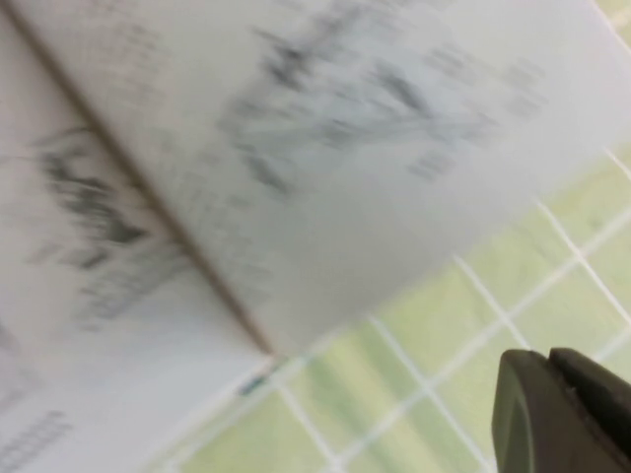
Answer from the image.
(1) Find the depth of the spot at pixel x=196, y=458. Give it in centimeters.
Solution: That's 24 cm.
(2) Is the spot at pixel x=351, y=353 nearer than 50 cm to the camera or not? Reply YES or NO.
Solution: YES
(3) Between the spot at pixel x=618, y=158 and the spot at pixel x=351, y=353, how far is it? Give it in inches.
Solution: Around 7 in, point to point.
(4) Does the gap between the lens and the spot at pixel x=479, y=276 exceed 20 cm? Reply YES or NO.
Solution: YES
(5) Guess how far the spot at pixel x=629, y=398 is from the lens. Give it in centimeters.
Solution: 9 cm.
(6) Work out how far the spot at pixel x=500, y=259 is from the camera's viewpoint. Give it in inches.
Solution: The spot at pixel x=500, y=259 sits about 11 in away.
